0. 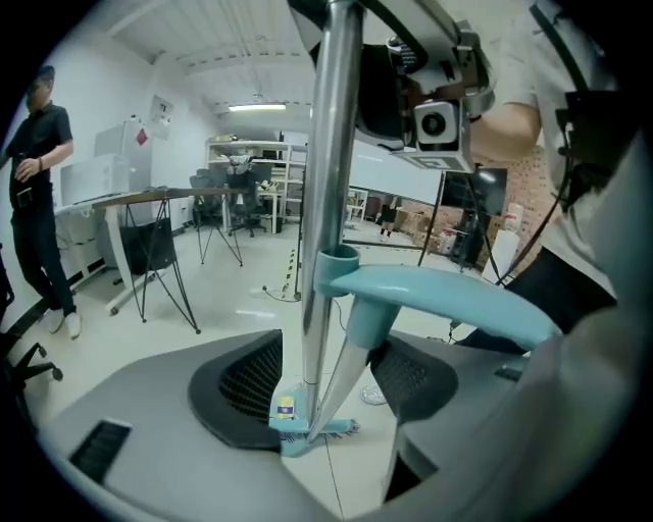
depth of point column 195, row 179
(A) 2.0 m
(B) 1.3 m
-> (A) 2.0 m
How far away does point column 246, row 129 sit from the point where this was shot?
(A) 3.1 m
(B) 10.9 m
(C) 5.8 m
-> (A) 3.1 m
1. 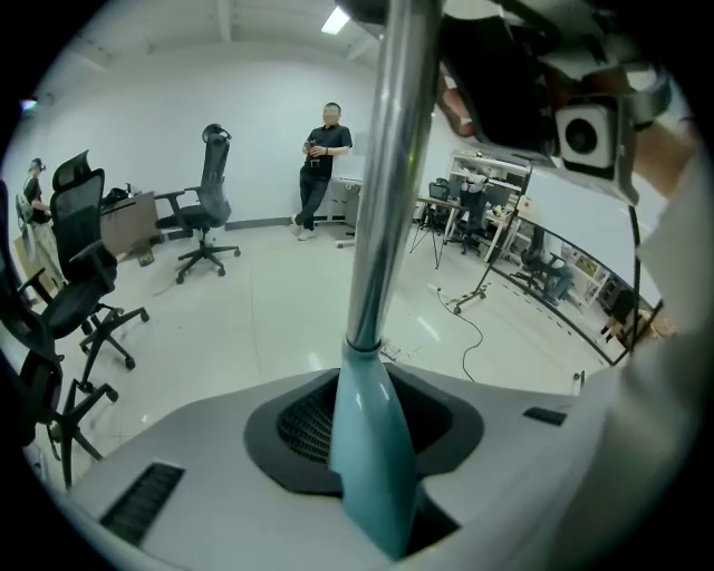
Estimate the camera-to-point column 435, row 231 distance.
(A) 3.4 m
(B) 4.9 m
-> (A) 3.4 m
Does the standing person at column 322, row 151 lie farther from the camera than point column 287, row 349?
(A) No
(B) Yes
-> (B) Yes
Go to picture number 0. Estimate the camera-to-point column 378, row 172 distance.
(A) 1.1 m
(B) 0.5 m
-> (A) 1.1 m
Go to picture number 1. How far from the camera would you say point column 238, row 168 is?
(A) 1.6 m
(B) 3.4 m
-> (A) 1.6 m
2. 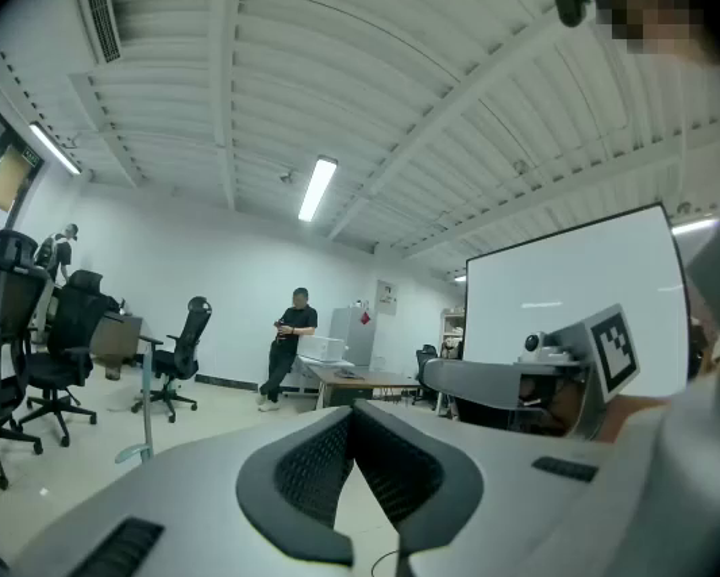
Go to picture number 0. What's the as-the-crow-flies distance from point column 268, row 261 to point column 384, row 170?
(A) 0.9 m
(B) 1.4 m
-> (B) 1.4 m
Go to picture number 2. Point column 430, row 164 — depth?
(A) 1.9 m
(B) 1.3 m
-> (A) 1.9 m
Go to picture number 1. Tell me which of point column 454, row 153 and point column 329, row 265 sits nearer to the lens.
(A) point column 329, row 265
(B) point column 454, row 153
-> (A) point column 329, row 265
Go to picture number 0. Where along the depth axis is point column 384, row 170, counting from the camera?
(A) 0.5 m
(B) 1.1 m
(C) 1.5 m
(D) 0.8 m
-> (B) 1.1 m
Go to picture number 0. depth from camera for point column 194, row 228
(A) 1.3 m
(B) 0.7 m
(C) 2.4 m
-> (C) 2.4 m
